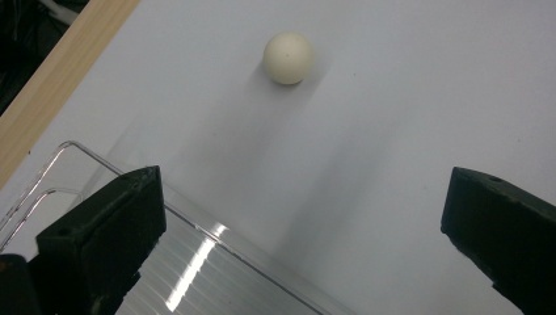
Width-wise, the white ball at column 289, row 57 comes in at 38 millimeters.
